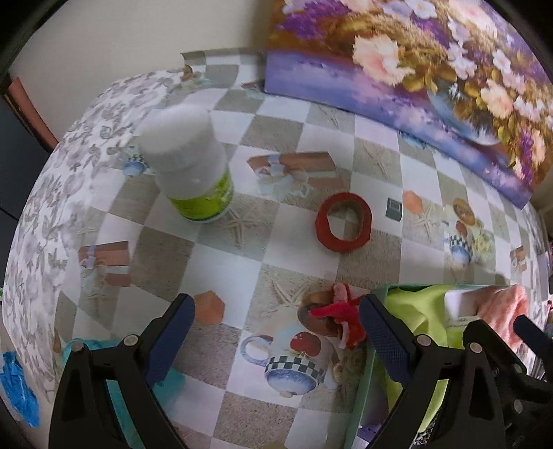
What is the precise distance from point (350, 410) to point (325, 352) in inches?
2.82

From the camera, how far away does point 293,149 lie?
0.742 feet

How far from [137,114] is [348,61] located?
33.6 centimetres

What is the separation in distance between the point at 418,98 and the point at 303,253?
0.269 m

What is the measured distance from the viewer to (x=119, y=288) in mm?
170

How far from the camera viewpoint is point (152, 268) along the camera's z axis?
17.9 centimetres

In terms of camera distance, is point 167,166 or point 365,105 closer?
point 167,166

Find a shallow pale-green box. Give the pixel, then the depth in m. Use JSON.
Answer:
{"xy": [363, 380], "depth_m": 0.136}

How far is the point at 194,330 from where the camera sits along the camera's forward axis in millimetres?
163

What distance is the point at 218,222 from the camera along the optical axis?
0.196 meters

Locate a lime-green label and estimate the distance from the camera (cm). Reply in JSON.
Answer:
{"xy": [208, 200], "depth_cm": 15.3}

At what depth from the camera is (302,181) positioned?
0.212 metres

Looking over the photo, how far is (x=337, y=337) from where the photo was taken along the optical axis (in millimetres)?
163

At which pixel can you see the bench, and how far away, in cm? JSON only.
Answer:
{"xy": [221, 255], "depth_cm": 18.6}

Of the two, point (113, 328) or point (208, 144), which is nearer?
point (208, 144)

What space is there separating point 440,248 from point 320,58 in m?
0.281

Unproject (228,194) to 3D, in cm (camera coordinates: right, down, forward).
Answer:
(-4.0, -3.6, 17.3)

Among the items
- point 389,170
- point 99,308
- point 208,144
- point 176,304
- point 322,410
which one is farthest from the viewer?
point 389,170

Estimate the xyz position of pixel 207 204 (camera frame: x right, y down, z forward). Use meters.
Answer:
(-0.053, -0.026, 0.157)

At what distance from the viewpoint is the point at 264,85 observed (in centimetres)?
27.4
